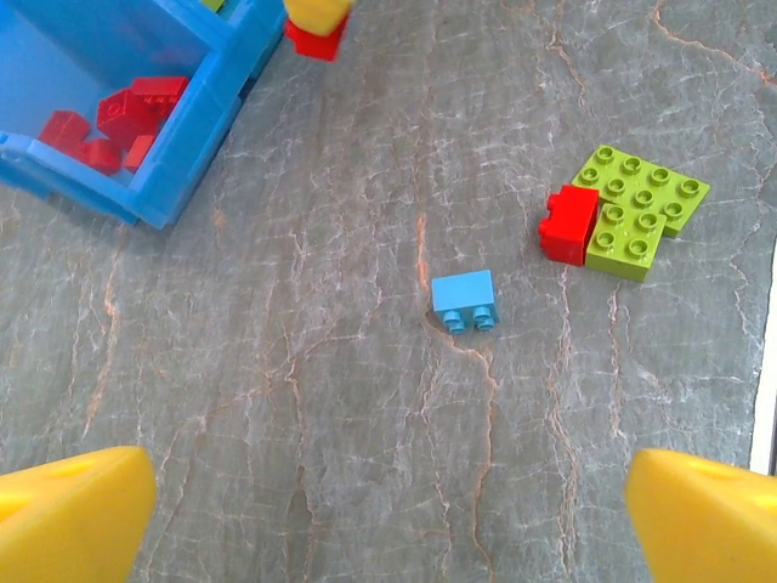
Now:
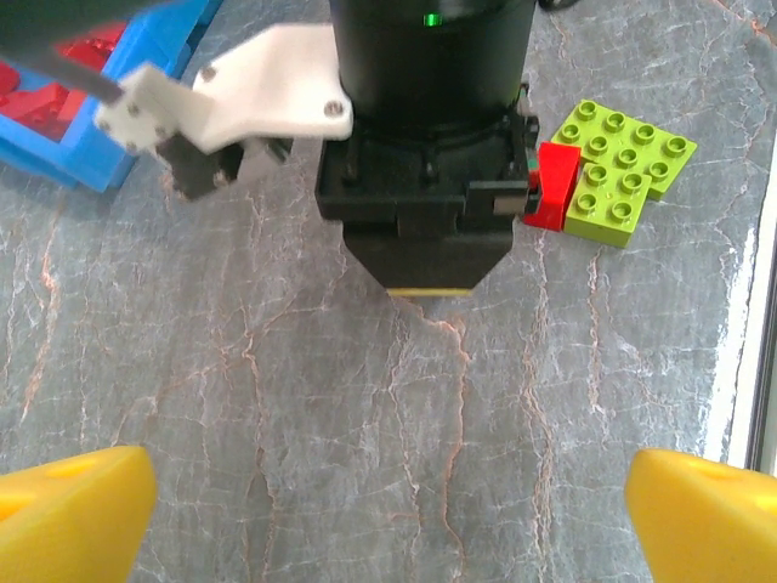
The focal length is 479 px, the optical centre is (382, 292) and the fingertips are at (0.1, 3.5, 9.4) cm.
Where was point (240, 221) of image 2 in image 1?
[284, 256]
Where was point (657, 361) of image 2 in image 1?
[676, 389]
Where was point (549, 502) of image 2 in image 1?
[573, 522]
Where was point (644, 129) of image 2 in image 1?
[659, 172]
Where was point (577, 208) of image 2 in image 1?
[597, 245]
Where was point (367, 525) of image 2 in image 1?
[400, 540]
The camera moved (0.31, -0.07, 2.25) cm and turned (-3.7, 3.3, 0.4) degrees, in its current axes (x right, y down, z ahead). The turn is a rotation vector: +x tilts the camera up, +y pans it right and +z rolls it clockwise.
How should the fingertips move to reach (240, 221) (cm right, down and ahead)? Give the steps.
Same point in image 1: (284, 256)
Lens distortion: small
Without the rotation = (284, 256) rotated by (3.7, -3.3, -0.4) degrees = (254, 225)
Parallax in x = 254 - 240 = 14 px
Pixels from centre = 254 - 382 = -128 px
Depth = (focal length * move right - pixels from centre * move ahead) / parallax = (479 * 0.31 - (-128) * 2.25) / 14 = (148.49 - (-288)) / 14 = 436.49 / 14 = 31.2 cm
Right of the camera = (x - centre x) * depth / focal length = (240 - 382) * 31.2 / 479 = -9.2 cm
Down from the camera = (y - centre y) * depth / focal length = (221 - 292) * 31.2 / 479 = -4.6 cm
From the fingertips = (right, down, depth) - fingertips = (-9.2, -4.6, 31.2) - (0.1, 3.5, 9.4) = (-9.3, -8.1, 21.8) cm
If I closed now, would that point be between the fingertips? no
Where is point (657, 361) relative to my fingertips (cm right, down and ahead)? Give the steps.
Same point in image 1: (676, 389)
Lens distortion: small
Without the rotation = (676, 389) rotated by (3.7, -3.3, -0.4) degrees = (637, 353)
Parallax in x = 637 - 657 = -20 px
Pixels from centre = 637 - 382 = 255 px
Depth = (focal length * move right - pixels from centre * move ahead) / parallax = (479 * 0.31 - 255 * 2.25) / (-20) = (148.49 - 573.75) / (-20) = -425.26 / (-20) = 21.3 cm
Right of the camera = (x - centre x) * depth / focal length = (657 - 382) * 21.3 / 479 = 12.2 cm
Down from the camera = (y - centre y) * depth / focal length = (361 - 292) * 21.3 / 479 = 3.1 cm
From the fingertips = (right, down, depth) - fingertips = (12.2, 3.1, 21.3) - (0.1, 3.5, 9.4) = (12.1, -0.4, 11.9) cm
If I closed now, would that point be between the fingertips? no
